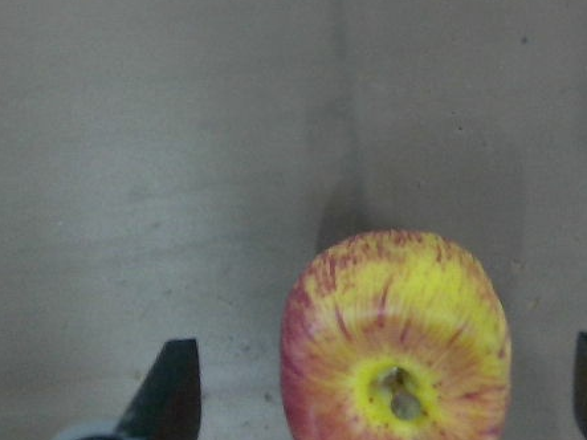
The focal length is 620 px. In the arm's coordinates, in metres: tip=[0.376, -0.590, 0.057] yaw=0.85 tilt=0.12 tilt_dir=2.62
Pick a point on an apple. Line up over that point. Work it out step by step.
Apple: at (395, 351)
Going straight down, the gripper lands at: (383, 351)
Gap right in the picture: about 0.003 m
Gap up in the picture: about 0.003 m
Picture right, in the arm's axes = (cos(yaw), sin(yaw)) = (cos(0.85), sin(0.85)) = (0.660, 0.751)
Picture up, in the arm's axes = (-sin(yaw), cos(yaw)) = (-0.751, 0.660)
Move = gap right * picture right + gap up * picture up = 0.003 * (0.660, 0.751) + 0.003 * (-0.751, 0.660) = (0.000, 0.004) m
New position = tip + move = (0.376, -0.590) + (0.000, 0.004) = (0.376, -0.586) m
Length of the move = sqrt(0.000^2 + 0.004^2) = 0.004 m
Lined up before moving (within 0.02 m)? 0.004 < 0.02, so yes
